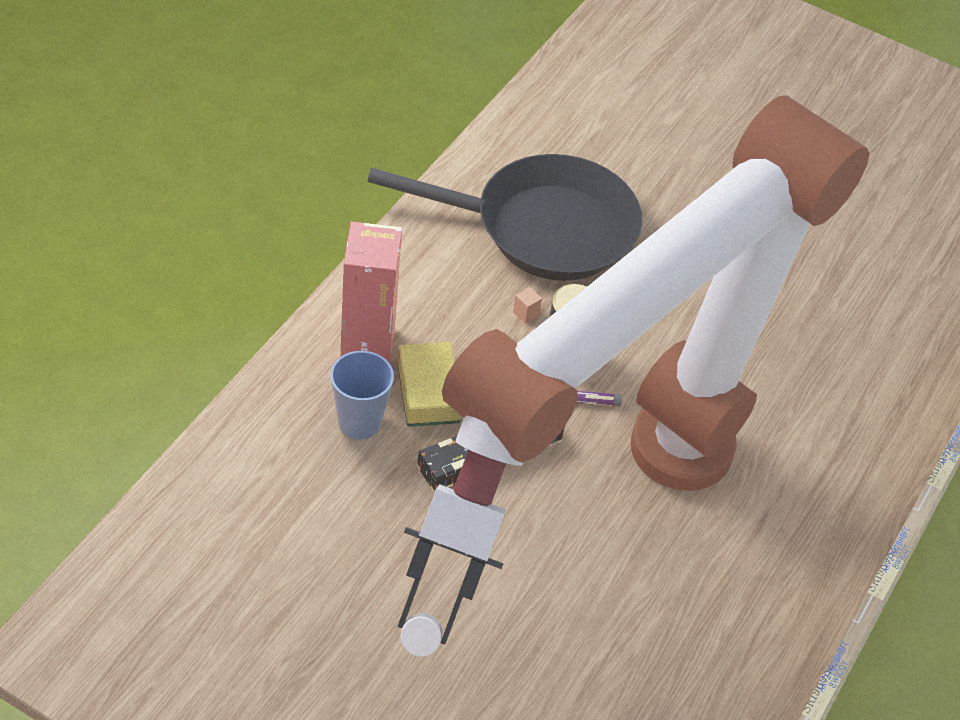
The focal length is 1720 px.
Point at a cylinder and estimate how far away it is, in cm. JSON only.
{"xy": [421, 634], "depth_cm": 196.9}
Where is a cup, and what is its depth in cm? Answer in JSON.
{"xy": [361, 392], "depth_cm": 229.2}
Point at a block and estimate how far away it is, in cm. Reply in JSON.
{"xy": [527, 305], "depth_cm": 240.4}
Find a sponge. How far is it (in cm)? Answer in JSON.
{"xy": [425, 383], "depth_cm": 229.5}
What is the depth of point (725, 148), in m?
2.69
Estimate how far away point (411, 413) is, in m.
2.27
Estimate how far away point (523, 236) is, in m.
2.53
